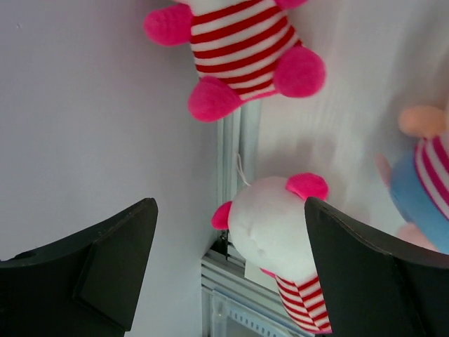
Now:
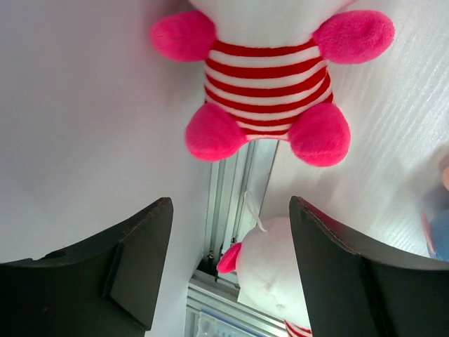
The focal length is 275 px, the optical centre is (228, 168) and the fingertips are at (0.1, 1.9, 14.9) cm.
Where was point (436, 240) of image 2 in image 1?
[395, 182]
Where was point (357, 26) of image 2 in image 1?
out of view
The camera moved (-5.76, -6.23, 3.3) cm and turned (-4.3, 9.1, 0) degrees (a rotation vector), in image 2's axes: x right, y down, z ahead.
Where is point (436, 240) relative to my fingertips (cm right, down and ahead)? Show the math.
Match in image 1: (395, 182)
Lens distortion: small
Without the rotation = (395, 182) rotated by (4.3, -9.1, 0) degrees = (340, 161)
Disparity in x = 340 - 436 = -96 px
Pixels from centre = 340 - 228 = 112 px
Depth = (focal length * move right - pixels from centre * move ahead) / disparity = (275 * (-5.76) - 112 * 3.3) / (-96) = (-1584 - 369.6) / (-96) = -1953.6 / (-96) = 20.3 cm
Right of the camera ≈ 15.6 cm
Down from the camera ≈ 5.4 cm
From the fingertips = (right, down, depth) - fingertips = (15.6, 5.4, 20.3) - (0.1, 1.9, 14.9) = (15.5, 3.5, 5.4) cm
If I closed now, would that point be between the fingertips? no
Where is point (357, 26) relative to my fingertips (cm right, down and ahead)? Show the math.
Match in image 1: out of view, so can't triangulate
Depth by eye ≈ 13.6 cm
Right of the camera = (x - centre x) * depth / focal length = (357 - 228) * 13.6 / 275 = 6.4 cm
Down from the camera = (y - centre y) * depth / focal length = (26 - 168) * 13.6 / 275 = -7.0 cm
From the fingertips = (right, down, depth) - fingertips = (6.4, -7.0, 13.6) - (0.1, 1.9, 14.9) = (6.3, -8.9, -1.3) cm
If I closed now, would that point be between the fingertips? no
